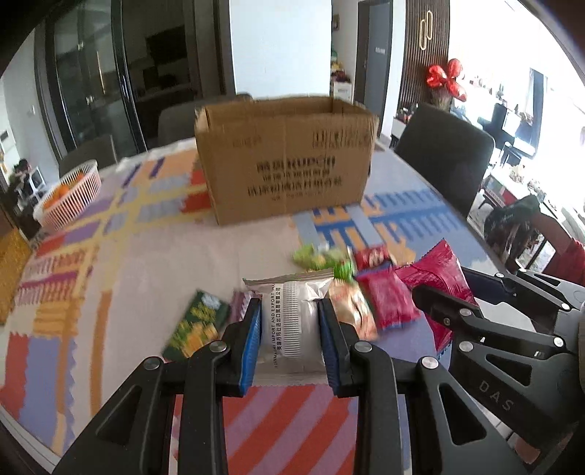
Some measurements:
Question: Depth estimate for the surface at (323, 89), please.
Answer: about 1.183 meters

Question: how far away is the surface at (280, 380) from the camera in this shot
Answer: about 0.100 meters

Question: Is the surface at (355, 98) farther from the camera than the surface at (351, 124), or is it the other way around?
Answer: the surface at (355, 98)

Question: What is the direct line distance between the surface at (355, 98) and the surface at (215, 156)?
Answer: about 3.646 meters

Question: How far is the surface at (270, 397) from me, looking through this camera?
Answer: about 0.173 meters

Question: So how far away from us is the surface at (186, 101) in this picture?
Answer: about 2.441 meters

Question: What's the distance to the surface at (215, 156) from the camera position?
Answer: about 0.235 meters

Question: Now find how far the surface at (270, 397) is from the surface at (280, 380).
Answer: about 0.102 meters

